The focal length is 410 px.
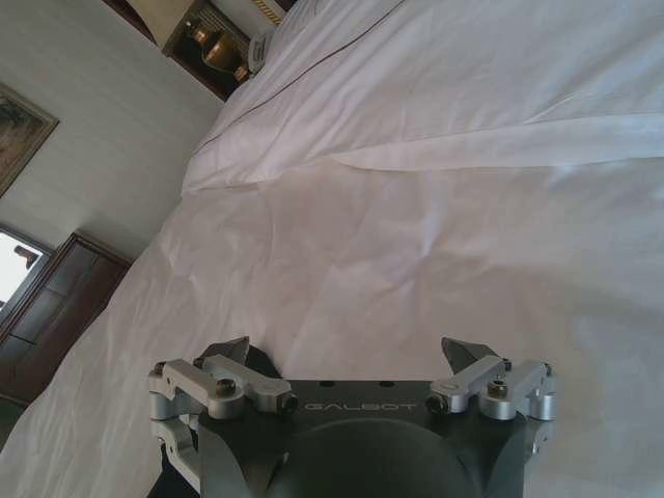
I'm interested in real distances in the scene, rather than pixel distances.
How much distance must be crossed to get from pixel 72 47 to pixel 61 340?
212.2 cm

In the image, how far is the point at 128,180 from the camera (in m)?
3.231

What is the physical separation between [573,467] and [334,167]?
0.447 m

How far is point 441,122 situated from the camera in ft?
1.148

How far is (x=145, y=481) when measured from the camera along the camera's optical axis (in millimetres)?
482

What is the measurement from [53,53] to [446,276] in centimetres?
363.1

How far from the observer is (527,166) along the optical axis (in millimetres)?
291

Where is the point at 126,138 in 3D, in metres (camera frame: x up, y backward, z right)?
(0.899, -3.189, -1.586)

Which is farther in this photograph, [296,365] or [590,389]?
[296,365]

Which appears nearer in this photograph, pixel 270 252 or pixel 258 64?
pixel 270 252

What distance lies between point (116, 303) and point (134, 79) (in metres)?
2.571

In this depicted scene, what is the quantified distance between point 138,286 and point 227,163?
46.1cm

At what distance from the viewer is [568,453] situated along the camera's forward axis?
0.626 feet

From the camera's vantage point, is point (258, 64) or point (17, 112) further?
point (17, 112)

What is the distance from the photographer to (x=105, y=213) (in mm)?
3182

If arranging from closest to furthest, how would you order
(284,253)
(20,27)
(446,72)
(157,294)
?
(446,72) < (284,253) < (157,294) < (20,27)

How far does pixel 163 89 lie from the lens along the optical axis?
3.272m

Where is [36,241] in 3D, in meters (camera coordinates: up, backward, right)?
(0.083, -2.993, -2.154)

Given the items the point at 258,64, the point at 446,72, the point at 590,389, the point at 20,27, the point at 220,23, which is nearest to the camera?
the point at 590,389

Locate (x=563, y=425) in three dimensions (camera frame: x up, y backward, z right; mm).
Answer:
(-85, -198, 116)

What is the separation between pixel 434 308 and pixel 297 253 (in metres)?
0.219

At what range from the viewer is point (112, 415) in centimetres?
68.9

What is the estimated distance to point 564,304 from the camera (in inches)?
9.05
